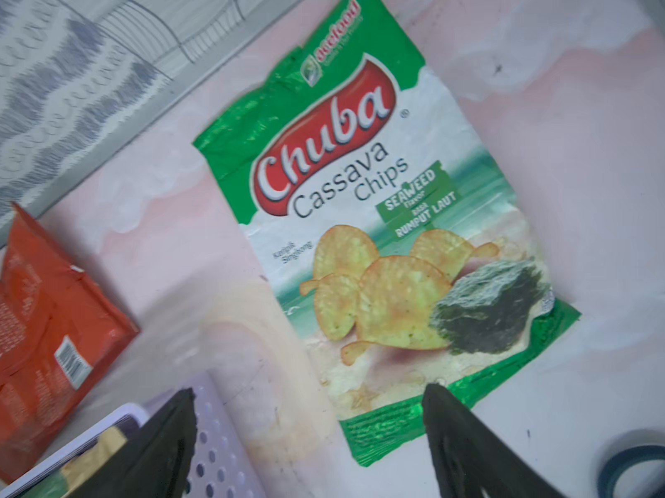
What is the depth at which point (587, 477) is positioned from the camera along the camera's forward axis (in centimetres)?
20.0

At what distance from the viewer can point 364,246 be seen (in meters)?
0.21

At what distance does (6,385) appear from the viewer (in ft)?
0.96

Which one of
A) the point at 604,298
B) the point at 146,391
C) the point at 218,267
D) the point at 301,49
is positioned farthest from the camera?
the point at 146,391

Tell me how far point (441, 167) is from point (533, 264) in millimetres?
75

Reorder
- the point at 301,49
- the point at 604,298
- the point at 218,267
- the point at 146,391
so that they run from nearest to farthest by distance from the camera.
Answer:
the point at 604,298, the point at 301,49, the point at 218,267, the point at 146,391

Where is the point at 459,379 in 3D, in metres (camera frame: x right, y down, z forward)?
(0.077, 0.075, 0.181)

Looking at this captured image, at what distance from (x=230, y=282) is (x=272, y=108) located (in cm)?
15.2

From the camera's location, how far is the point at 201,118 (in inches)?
10.33

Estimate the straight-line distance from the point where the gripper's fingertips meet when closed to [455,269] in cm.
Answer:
12.6

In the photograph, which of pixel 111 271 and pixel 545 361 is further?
pixel 111 271

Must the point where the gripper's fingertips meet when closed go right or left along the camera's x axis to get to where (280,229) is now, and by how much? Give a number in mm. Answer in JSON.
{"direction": "left", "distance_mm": 38}

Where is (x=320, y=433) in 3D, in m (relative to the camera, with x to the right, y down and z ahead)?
(-0.012, 0.147, 0.240)

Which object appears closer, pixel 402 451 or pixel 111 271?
pixel 402 451

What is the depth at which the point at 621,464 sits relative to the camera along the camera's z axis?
19.1cm

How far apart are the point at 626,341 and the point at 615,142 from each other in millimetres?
117

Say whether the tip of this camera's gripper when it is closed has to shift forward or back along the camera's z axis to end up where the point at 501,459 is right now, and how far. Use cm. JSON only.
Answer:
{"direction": "back", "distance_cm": 2.7}

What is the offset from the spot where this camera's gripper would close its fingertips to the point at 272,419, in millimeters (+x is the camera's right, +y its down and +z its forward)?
(-47, 95, 154)

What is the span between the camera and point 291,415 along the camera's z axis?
0.25 metres

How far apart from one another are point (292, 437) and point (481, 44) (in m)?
0.33

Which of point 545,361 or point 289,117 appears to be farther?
point 289,117

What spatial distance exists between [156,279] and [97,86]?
7.35 inches

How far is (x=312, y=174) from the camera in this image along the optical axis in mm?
229

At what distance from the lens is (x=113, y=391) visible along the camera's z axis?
0.29m

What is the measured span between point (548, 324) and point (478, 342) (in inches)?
1.74

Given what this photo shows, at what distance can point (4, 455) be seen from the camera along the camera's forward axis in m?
0.30

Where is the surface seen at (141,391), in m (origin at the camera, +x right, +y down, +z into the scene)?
(-0.206, 0.143, 0.282)
